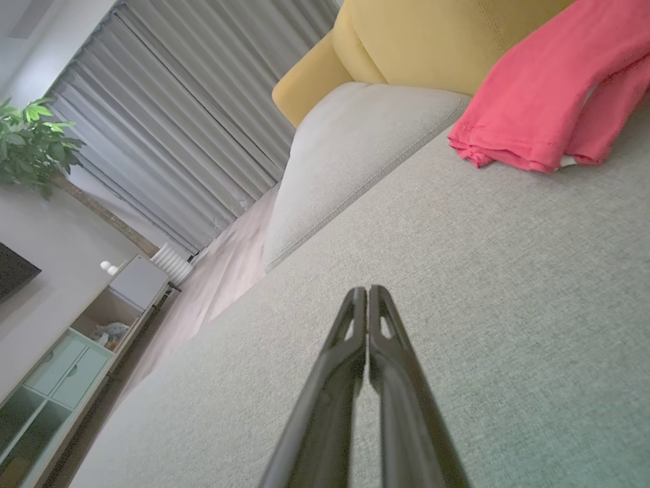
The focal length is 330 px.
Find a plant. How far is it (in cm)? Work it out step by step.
Pixel: (25, 144)
Edges: (19, 184), (29, 104)
Apparent size = sqrt((29 - 19)^2 + (184 - 104)^2) = 81 px
Real size ≈ 63.7 cm
Depth = focal length * real size / apparent size = 330 * 63.7 / 81 = 259.5 cm
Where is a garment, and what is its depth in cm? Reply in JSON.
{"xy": [611, 49], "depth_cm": 19.3}
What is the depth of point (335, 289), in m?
0.30
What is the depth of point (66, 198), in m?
2.92
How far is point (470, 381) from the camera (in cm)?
17.3
